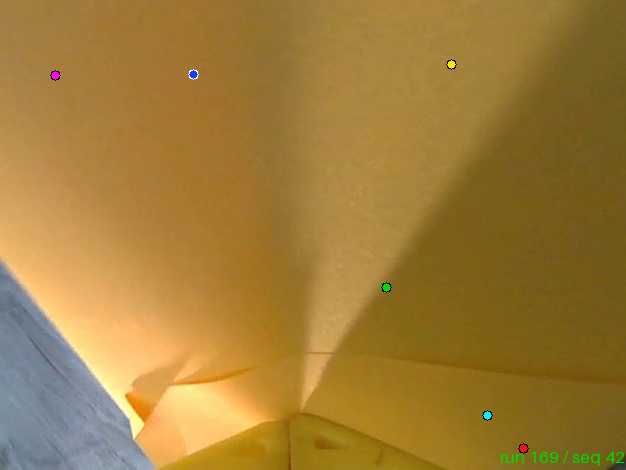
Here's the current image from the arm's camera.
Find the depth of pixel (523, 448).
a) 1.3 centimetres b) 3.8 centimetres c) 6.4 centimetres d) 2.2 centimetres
c
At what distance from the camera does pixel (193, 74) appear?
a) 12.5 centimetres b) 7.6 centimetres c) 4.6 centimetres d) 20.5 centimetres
b
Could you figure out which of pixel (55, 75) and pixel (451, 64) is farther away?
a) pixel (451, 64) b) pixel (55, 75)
b
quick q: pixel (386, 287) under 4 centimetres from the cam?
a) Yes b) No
b
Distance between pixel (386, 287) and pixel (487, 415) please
1.9 centimetres.
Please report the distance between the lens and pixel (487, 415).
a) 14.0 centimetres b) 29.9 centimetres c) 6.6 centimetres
c
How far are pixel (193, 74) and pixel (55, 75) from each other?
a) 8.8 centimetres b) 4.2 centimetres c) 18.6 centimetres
b
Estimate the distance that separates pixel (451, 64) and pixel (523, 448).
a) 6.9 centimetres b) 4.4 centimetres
b
